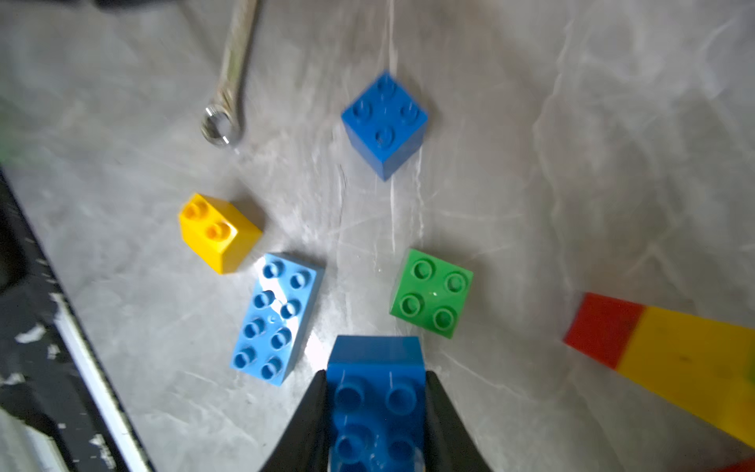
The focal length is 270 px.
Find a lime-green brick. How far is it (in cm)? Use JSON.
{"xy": [433, 284], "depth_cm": 12.5}
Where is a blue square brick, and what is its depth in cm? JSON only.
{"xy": [376, 367], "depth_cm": 8.4}
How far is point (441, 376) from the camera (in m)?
0.161
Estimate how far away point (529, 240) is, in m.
0.162
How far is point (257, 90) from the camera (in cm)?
17.6
